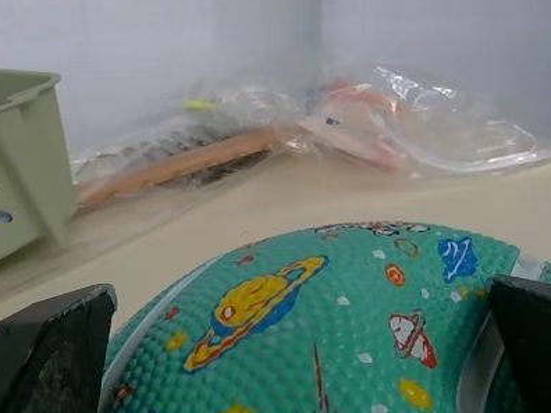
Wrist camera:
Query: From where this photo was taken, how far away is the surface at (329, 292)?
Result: approx. 3.7 inches
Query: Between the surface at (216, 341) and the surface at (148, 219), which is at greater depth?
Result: the surface at (148, 219)
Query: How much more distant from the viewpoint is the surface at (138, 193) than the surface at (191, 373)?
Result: approx. 16.1 inches
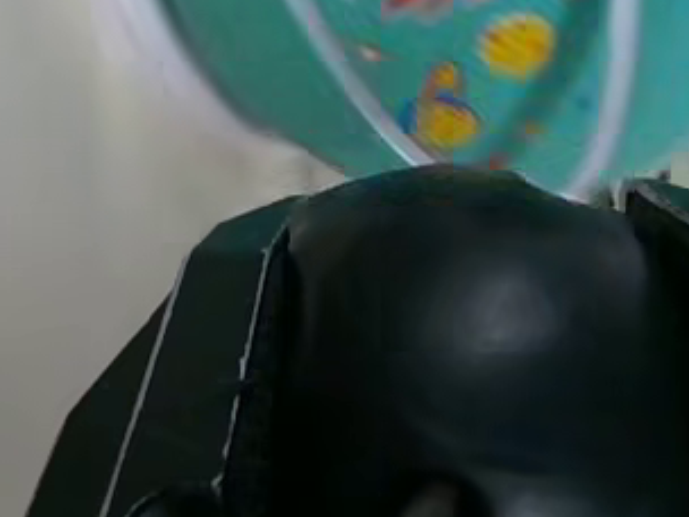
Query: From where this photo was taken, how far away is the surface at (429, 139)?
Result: approx. 7.8 inches
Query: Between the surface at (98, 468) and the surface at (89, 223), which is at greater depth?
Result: the surface at (89, 223)
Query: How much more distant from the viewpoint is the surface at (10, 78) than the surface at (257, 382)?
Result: approx. 4.7 inches
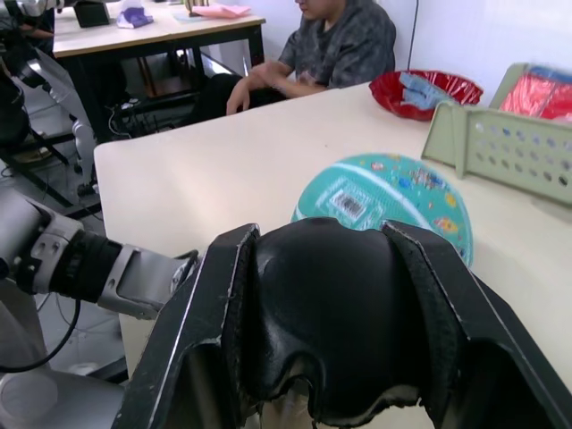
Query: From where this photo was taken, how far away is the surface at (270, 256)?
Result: approx. 3.0 inches
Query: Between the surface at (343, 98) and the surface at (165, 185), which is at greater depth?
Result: the surface at (343, 98)
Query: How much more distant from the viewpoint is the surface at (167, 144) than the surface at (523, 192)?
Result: approx. 7.8 inches
